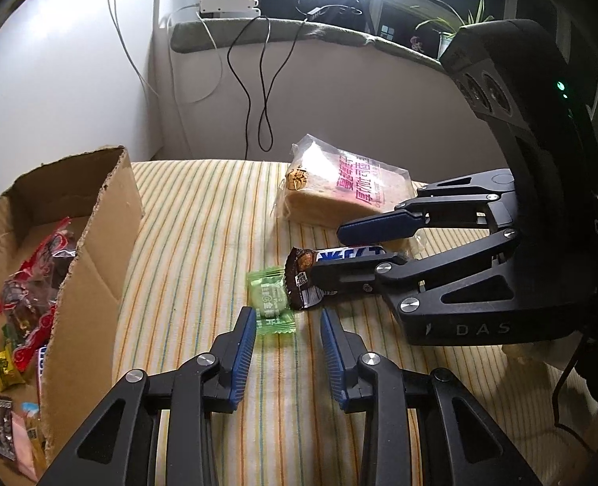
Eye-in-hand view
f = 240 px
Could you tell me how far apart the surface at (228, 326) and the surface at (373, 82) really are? roughly 55.8 cm
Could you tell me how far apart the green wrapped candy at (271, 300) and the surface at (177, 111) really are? roughly 55.3 cm
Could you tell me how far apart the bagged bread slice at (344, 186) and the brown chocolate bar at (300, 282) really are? roughly 8.3 cm
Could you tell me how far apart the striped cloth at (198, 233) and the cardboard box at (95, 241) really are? roughly 8.7 cm
